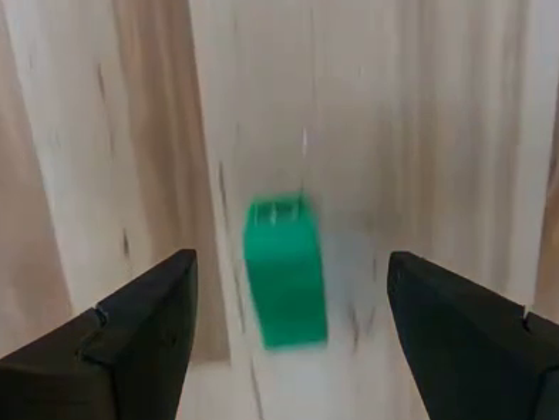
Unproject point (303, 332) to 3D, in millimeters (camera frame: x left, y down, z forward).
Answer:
(-6, 32, 121)

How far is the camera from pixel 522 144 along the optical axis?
0.128 metres

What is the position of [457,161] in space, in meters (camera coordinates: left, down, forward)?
(-0.048, -0.013, 0.128)

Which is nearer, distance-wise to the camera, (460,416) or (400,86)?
(460,416)

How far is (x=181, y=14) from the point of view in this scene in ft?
0.371

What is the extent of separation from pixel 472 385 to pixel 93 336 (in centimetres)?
6.0

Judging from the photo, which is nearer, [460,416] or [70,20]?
[460,416]

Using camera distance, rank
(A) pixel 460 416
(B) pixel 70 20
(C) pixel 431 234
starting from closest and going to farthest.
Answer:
1. (A) pixel 460 416
2. (B) pixel 70 20
3. (C) pixel 431 234

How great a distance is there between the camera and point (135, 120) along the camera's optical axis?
0.120 metres

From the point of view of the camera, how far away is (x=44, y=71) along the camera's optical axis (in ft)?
0.378

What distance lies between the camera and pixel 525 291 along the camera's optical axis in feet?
0.463

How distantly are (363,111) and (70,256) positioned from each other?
9.2 cm

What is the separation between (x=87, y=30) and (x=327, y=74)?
0.205 ft

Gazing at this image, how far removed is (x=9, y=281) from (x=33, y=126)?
48 mm

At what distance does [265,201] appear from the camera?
129 millimetres

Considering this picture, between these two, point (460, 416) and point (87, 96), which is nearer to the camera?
point (460, 416)

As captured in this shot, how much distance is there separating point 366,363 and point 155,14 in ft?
0.387

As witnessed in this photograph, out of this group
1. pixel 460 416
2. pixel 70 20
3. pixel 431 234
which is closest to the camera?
pixel 460 416

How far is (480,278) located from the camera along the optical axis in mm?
139

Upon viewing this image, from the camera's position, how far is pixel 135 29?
0.114m

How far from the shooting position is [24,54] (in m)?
0.114

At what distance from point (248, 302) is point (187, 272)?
1.91 inches

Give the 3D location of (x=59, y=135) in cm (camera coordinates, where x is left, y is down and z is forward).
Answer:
(6.0, -2.0, 12.0)
